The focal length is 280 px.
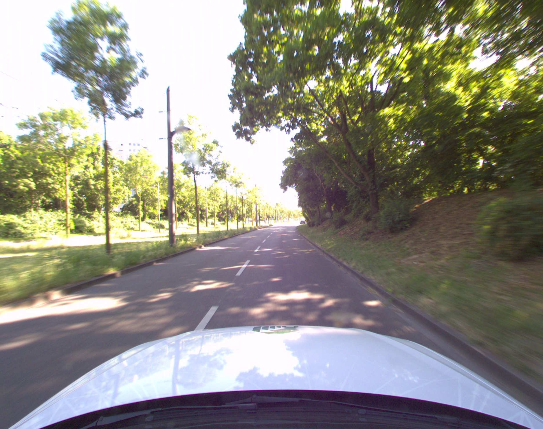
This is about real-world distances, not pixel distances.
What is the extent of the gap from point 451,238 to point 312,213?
41.0 metres

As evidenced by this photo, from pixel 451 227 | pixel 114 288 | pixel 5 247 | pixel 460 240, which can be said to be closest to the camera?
pixel 114 288

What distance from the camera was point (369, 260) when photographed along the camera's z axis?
8.09 meters

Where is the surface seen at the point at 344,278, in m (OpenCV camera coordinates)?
(1.91, 1.65, 7.26)

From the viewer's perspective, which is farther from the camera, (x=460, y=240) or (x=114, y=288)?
(x=460, y=240)

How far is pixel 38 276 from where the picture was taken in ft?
19.1

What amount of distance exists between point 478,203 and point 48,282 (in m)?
11.6

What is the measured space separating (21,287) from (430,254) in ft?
30.2

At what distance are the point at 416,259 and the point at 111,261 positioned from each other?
28.9ft

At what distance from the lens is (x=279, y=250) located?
14.4 metres

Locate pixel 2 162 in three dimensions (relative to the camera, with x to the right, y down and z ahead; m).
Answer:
(-30.06, -5.70, 31.53)

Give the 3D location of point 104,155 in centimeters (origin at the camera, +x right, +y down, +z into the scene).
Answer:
(-561, -196, 948)

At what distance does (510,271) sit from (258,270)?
19.5ft

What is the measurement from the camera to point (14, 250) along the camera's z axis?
566 inches

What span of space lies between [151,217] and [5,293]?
183 ft

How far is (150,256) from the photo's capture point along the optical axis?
1048 cm

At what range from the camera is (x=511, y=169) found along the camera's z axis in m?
7.73

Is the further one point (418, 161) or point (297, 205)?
point (297, 205)

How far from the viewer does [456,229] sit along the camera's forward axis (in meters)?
7.86

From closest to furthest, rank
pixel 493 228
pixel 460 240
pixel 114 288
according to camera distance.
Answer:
pixel 493 228
pixel 114 288
pixel 460 240

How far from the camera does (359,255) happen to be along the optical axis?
914 cm

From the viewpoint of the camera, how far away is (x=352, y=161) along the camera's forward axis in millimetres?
15136

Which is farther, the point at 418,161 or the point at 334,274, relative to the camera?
the point at 418,161
